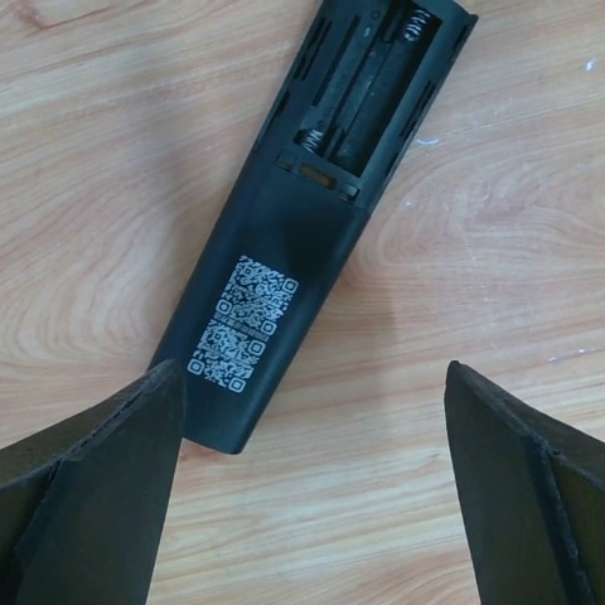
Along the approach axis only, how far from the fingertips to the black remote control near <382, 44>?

0.07m forward.

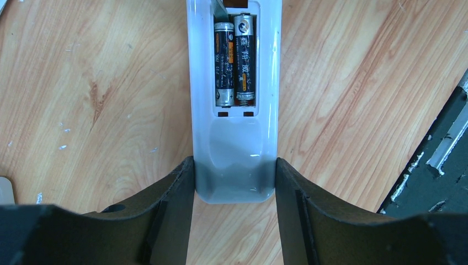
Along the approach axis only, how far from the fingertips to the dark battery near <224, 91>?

0.02m forward.

